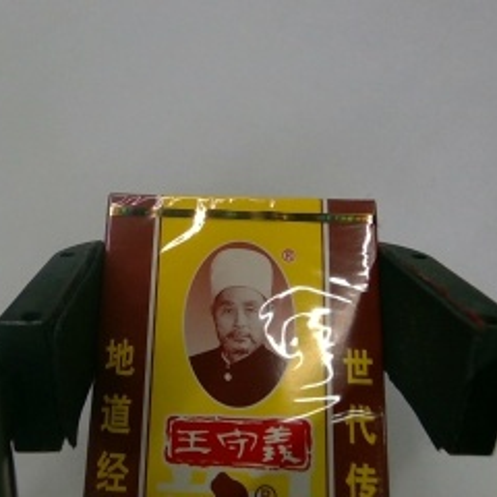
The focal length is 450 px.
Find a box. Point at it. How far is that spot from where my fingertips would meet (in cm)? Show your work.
Where the fingertips would meet: at (231, 278), depth ≈ 11.4 cm
Box: at (239, 388), depth ≈ 8.0 cm
Forward = object depth - fingertip depth = 8.0 - 11.4 = -3.4 cm
Right of the fingertips ≈ -0.1 cm
Down from the fingertips ≈ 1.7 cm
Total distance = sqrt(forward^2 + right^2 + down^2) = sqrt((-3.4)^2 + (-0.1)^2 + 1.7^2) = 3.8 cm
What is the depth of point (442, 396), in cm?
7.1
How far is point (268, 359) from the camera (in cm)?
8.1
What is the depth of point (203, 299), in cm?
8.4
